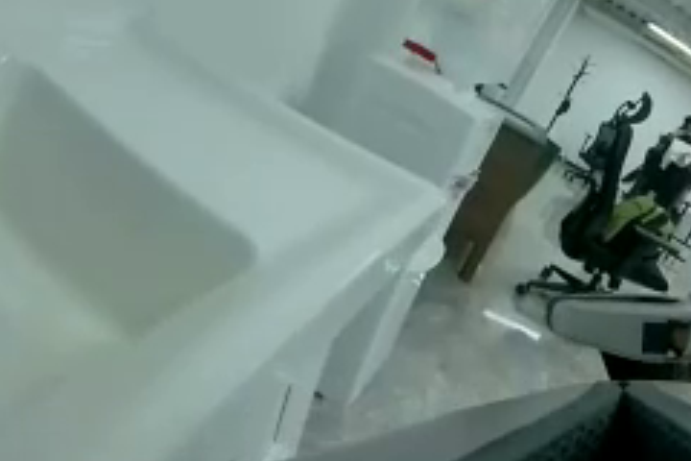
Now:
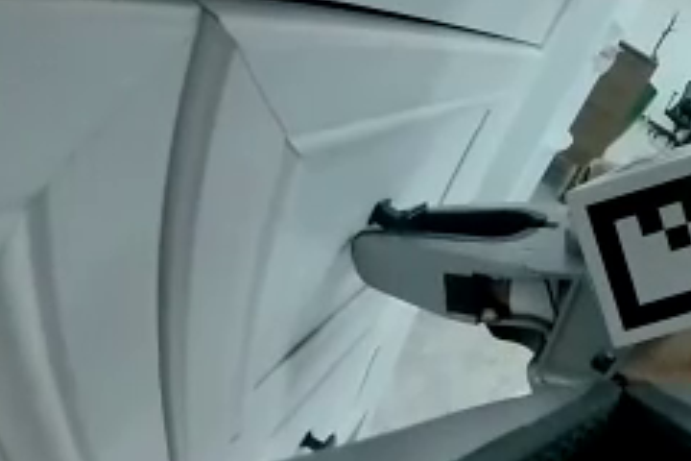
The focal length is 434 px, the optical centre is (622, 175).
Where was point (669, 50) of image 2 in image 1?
[581, 93]
